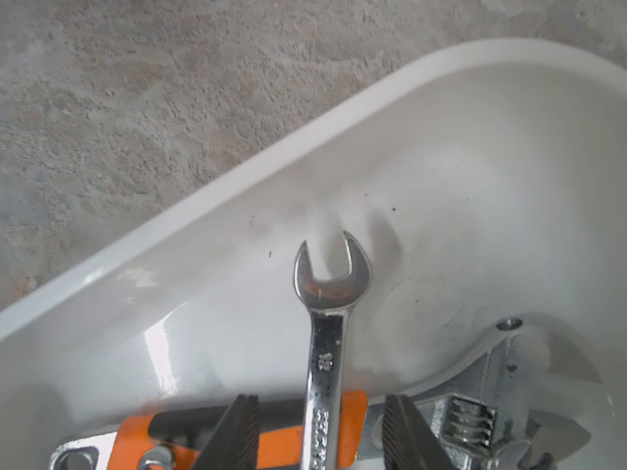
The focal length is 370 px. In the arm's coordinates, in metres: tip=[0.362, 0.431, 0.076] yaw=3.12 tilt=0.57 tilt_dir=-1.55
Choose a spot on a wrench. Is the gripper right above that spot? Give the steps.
Wrench: at (330, 298)
Going straight down, the gripper lands at: (330, 354)
Error right in the image: about 0.001 m
Error up in the image: about 0.019 m
Image right, in the arm's axes = (cos(yaw), sin(yaw)) = (cos(3.12), sin(3.12)) = (-1.000, 0.022)
Image up, in the arm's axes = (-sin(yaw), cos(yaw)) = (-0.022, -1.000)
Move = error right * image right + error up * image up = 0.001 * (-1.000, 0.022) + 0.019 * (-0.022, -1.000) = (-0.001, -0.019) m
Goal = tip + move = (0.362, 0.431) + (-0.001, -0.019) = (0.361, 0.412) m
Distance to move = sqrt((-0.001)^2 + (-0.019)^2) = 0.019 m
Lined up (within 0.02 m)? 0.019 < 0.02, so yes
